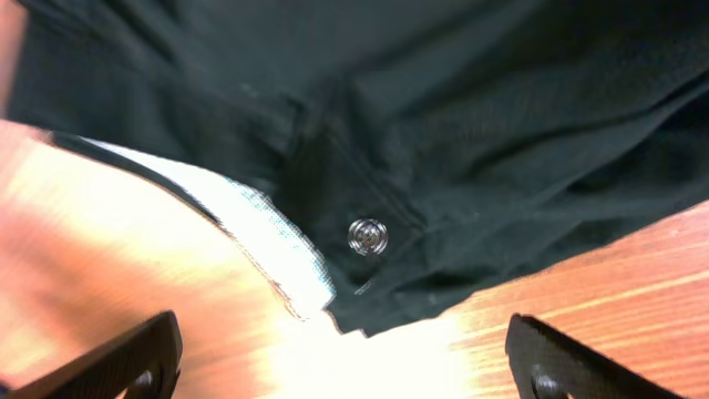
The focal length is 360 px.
i need the depth for pixel (x=577, y=321)
A: 20.4 cm
B: 36.8 cm
C: 66.1 cm
Answer: A
How far back from the lens is pixel (x=290, y=22)?
A: 7.6 cm
B: 11.9 cm
C: 18.4 cm
Answer: C
What is the direct line distance between pixel (x=290, y=22) and the shorts at (x=444, y=132)?
A: 19.1 cm
B: 4.9 cm
C: 9.7 cm
D: 2.5 cm
Answer: C
How far into the scene is pixel (x=664, y=85), counting from the camera?
A: 15.0 cm
B: 41.7 cm
C: 25.0 cm
Answer: A
Is the gap between the camera and the shorts at (x=444, y=132) smaller than 40 cm?
A: Yes
B: No
Answer: A
Need the farther of pixel (x=371, y=82) and pixel (x=309, y=275) from the camera.
A: pixel (x=309, y=275)
B: pixel (x=371, y=82)
Answer: A
What's the spatial distance between pixel (x=284, y=252) and pixel (x=577, y=321)?
A: 17.9 cm
B: 11.8 cm
C: 27.1 cm
Answer: A
Is it more than 30 cm from the camera to pixel (x=189, y=103)?
A: Yes
B: No
Answer: B
